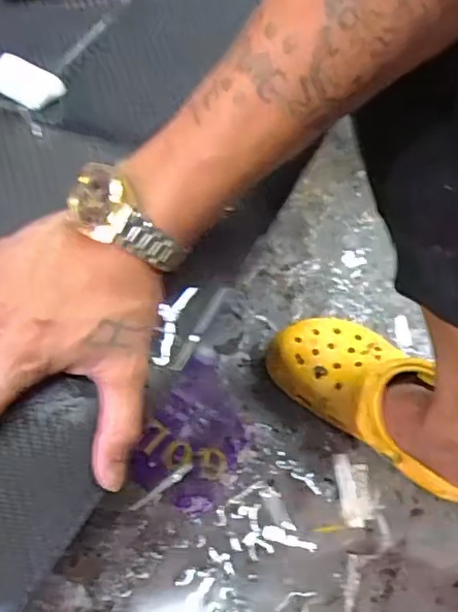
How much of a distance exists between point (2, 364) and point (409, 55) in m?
0.244

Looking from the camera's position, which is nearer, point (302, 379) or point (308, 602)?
point (308, 602)

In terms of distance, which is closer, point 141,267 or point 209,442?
point 141,267

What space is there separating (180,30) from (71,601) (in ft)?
1.587

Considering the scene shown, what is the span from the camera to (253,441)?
1.993ft

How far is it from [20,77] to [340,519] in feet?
1.517

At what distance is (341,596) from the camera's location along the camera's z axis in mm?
536

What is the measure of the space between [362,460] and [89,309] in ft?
1.283

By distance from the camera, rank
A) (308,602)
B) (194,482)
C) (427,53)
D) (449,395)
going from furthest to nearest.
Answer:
(194,482)
(308,602)
(449,395)
(427,53)

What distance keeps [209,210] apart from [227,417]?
1.155 ft

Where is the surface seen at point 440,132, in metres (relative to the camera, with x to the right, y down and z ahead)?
(0.122, -0.100, 0.349)

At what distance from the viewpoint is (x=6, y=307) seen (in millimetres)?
309

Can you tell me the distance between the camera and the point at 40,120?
38.9 cm

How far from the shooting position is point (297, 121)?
287 millimetres

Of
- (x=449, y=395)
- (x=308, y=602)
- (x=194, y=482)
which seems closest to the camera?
(x=449, y=395)

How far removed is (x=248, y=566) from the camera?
0.549 metres

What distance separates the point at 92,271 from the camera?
0.310m

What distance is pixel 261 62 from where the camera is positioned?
27.6 cm

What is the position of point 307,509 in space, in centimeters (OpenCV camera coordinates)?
(7.7, 20.0, 57.6)

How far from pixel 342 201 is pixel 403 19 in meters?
0.516

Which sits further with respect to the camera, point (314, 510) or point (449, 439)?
point (314, 510)

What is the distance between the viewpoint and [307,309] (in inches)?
27.10

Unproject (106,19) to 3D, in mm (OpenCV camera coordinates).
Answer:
(-89, -210, 461)
